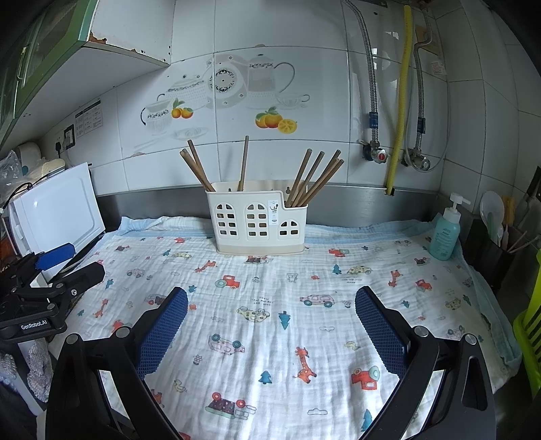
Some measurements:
(1) Is the spot at pixel (244, 58) further back in the scene than the spot at pixel (217, 388)? Answer yes or no.
Solution: Yes.
(2) Can you tell how far the spot at pixel (237, 286) is from the camera (m)? Round it.
Solution: Roughly 0.35m.
(3) Say the depth of the spot at pixel (185, 215). Use m. Round it.
Solution: Roughly 0.56m.
(4) Find the depth of the spot at pixel (162, 218). Use m. Round it.
Solution: Roughly 0.54m.
(5) What distance is there between the spot at pixel (244, 58) and the spot at pixel (335, 385) (m)? Round it.
Solution: Roughly 0.64m.
(6) Is the spot at pixel (335, 385) nearer than 0.3m to the camera or not? Answer yes or no.
Solution: Yes.
(7) Distance of the spot at pixel (228, 138) from the lens (m)? Round it.
Solution: Roughly 0.48m.
